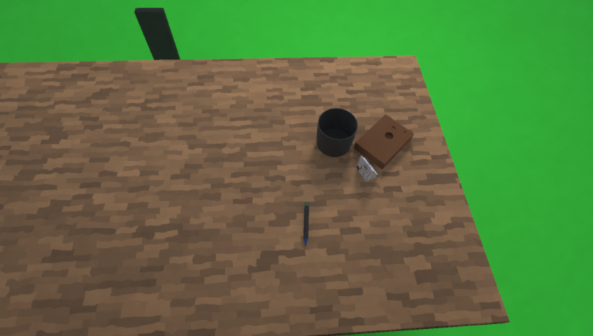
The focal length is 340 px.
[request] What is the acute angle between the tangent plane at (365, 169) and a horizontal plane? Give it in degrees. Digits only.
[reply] 89
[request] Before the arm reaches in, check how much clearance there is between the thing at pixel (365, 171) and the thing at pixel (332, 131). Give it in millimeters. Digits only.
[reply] 48
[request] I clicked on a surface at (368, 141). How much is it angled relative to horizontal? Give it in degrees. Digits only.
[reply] 0
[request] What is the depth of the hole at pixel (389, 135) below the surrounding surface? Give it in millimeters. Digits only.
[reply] 10
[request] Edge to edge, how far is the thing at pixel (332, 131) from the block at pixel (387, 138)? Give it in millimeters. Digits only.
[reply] 8
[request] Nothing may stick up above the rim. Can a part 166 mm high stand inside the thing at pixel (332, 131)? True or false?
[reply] False
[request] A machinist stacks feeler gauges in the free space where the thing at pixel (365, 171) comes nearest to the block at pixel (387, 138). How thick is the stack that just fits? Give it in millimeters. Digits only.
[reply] 7
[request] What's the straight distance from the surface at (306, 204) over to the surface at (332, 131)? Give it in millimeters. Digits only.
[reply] 249
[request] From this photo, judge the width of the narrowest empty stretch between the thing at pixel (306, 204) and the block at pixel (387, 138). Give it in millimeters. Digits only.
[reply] 219
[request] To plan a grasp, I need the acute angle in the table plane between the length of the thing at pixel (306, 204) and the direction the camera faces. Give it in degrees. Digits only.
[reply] 1
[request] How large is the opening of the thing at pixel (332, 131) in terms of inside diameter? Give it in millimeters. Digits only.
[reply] 103
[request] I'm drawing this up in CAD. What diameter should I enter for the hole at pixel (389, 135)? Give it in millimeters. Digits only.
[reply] 25
